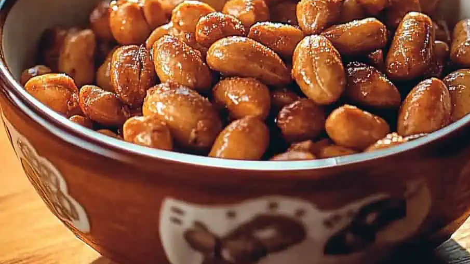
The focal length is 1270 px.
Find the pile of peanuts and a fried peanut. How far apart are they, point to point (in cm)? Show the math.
Pile of peanuts: pixel (266, 58), depth ≈ 26.7 cm
Fried peanut: pixel (247, 61), depth ≈ 26.3 cm
Gap in the image plane ≈ 0.4 cm
Depth gap = 26.7 - 26.3 = 0.4 cm
Straight-line distance = √(gap in the image plane² + depth gap²) = √(0.4² + 0.4²) = 0.6 cm
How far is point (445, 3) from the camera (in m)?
0.307
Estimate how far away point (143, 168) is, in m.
0.228
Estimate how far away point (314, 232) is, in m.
0.231
